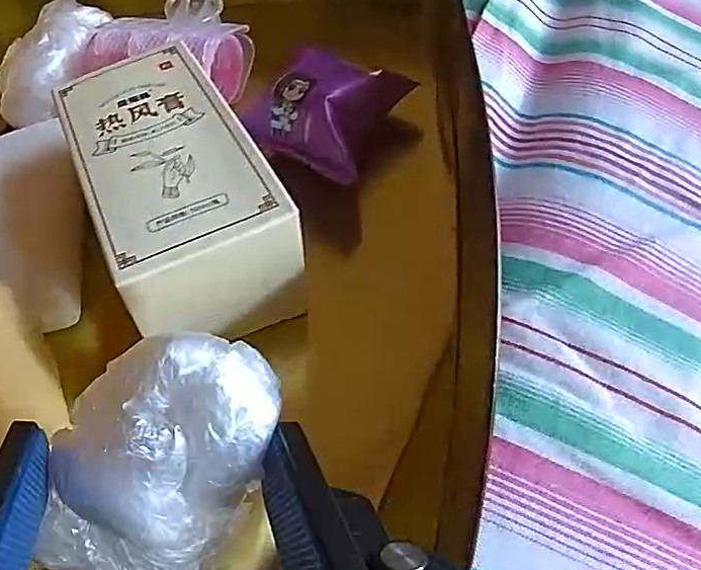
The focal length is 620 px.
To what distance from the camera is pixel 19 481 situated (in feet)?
0.287

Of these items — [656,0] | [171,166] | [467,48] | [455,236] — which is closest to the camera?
[171,166]

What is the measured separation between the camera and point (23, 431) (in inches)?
3.98

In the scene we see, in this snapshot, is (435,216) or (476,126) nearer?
(476,126)

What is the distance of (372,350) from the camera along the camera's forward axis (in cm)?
20.1

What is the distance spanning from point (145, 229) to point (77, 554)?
86mm

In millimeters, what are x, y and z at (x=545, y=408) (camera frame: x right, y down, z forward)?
(64, 38, 189)

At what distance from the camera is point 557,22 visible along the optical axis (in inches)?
11.47

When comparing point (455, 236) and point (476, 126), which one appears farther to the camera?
point (455, 236)

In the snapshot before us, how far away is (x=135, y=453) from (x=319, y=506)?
0.037 meters

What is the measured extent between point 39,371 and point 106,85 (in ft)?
0.333

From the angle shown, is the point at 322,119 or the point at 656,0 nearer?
the point at 322,119

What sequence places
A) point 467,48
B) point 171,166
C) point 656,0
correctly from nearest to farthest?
point 171,166 → point 467,48 → point 656,0

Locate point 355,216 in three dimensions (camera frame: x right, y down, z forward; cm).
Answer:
(0.2, -2.4, 22.4)

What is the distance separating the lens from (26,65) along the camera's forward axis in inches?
9.06

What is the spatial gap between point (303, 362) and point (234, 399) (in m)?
0.086

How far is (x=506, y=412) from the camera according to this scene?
0.619 feet

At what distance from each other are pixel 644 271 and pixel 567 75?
0.104 meters

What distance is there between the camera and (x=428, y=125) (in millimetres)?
244

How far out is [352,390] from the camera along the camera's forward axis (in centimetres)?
19.5

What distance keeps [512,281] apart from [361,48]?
0.419 ft

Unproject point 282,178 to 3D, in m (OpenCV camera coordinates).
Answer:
(-0.025, -0.040, 0.232)

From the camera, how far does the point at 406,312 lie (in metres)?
0.207
